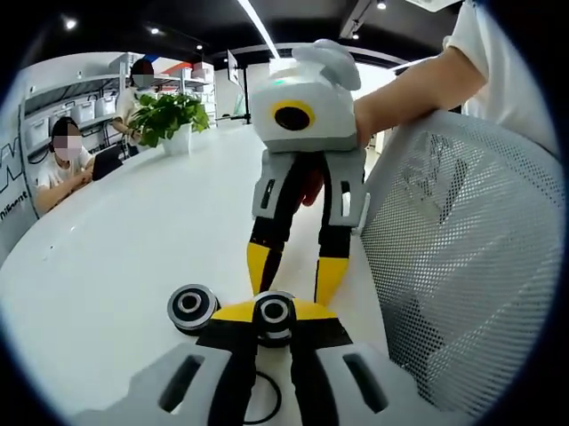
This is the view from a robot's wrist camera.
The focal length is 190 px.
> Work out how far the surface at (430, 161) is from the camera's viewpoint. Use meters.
0.154 m
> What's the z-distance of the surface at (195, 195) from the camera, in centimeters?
32.5 cm
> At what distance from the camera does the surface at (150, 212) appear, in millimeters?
278 mm
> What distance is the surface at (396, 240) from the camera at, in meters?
0.174 m
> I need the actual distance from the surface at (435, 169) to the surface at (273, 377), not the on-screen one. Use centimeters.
24.1 cm
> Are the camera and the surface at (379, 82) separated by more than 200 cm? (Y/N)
Y
